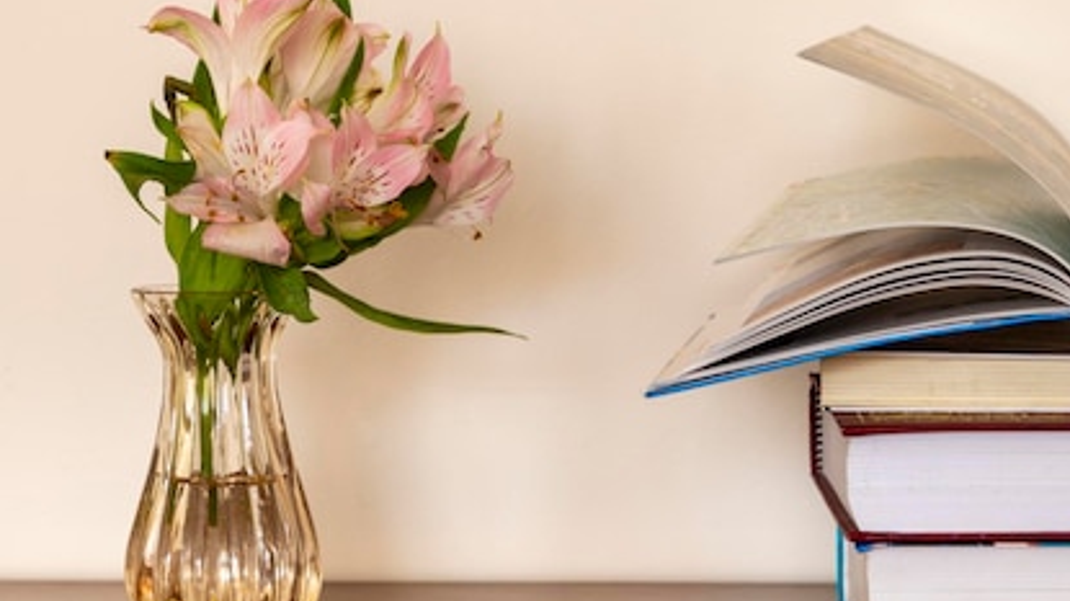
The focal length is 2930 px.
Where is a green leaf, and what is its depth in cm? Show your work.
Position in the image: (393, 315)
Opposite edges: (308, 282), (522, 336)
Span in pixels = √((522 - 308)² + (336 - 282)²) = 221 px
Physical span ≈ 9.7 cm
Depth = focal length × physical span / span in pixels = 2930 × 9.7 / 221 = 128.6 cm
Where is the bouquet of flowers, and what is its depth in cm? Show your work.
Position in the image: (302, 153)
Opposite edges: (168, 251), (447, 45)
Span in pixels = √((447 - 168)² + (251 - 45)²) = 347 px
Physical span ≈ 14.5 cm
Depth = focal length × physical span / span in pixels = 2930 × 14.5 / 347 = 122.4 cm
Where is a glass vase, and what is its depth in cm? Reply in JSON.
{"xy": [220, 488], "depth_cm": 126.5}
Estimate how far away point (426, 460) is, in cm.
145.1
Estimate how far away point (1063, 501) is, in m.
1.204
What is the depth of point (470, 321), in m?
1.447
